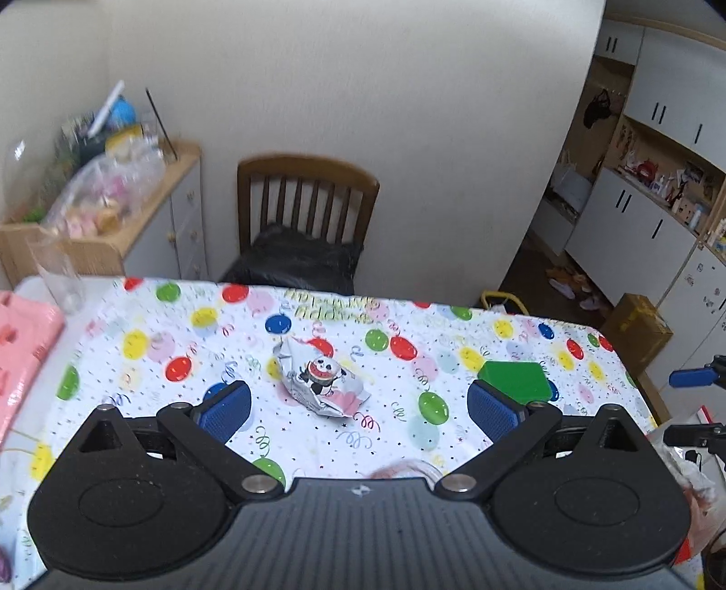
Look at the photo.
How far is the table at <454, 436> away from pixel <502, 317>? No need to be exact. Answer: approx. 28 centimeters
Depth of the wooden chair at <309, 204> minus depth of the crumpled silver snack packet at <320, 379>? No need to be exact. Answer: approx. 68 centimeters
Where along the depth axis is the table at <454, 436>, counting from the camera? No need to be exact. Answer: approx. 38 centimeters
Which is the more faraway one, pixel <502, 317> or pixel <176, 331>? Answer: pixel <502, 317>
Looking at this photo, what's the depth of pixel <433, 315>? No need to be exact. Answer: approx. 54 centimeters
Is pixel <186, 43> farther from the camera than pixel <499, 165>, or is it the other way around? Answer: pixel <499, 165>
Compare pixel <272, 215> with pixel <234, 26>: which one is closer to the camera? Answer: pixel <234, 26>
